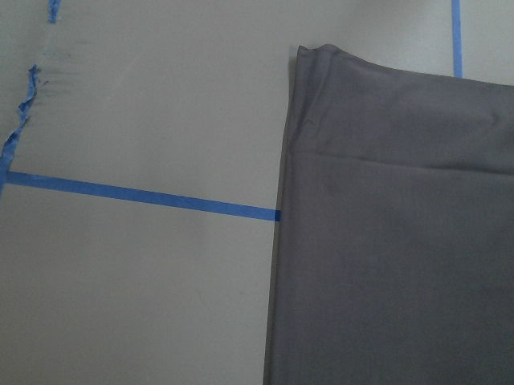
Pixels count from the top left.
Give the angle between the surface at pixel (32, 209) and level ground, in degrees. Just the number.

0

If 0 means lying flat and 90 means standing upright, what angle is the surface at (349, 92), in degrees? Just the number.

1

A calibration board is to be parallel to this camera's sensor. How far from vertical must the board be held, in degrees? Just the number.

73

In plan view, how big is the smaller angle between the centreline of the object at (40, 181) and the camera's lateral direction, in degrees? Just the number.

7

